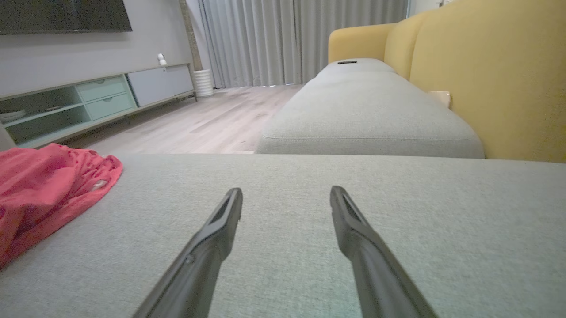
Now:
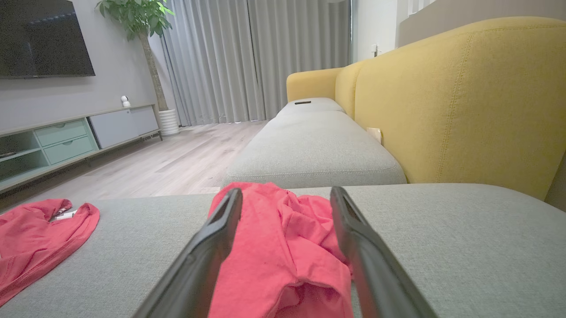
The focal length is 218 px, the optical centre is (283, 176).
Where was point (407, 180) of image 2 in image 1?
[486, 155]
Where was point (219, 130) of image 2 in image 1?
[253, 93]
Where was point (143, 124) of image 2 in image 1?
[178, 84]
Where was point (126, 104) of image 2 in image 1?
[162, 62]
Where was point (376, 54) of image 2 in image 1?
[441, 4]
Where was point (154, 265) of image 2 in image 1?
[173, 236]
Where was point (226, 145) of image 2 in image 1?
[260, 109]
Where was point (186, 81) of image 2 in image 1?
[222, 39]
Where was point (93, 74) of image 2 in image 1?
[130, 29]
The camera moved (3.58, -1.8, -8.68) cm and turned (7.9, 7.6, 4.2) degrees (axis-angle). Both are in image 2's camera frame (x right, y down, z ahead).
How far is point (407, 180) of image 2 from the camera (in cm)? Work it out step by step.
In image 1: (486, 155)
Lens distortion: too large to triangulate
Depth by eye ≈ 65.0 cm
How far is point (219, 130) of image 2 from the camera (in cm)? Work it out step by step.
In image 1: (253, 93)
Lens distortion: small
Without the rotation = (253, 93) rotated by (-7.9, -7.6, -4.2) degrees = (220, 127)
Disparity in y = 127 − 130 = -3 px, too small to triangulate
Depth by eye ≈ 328.3 cm
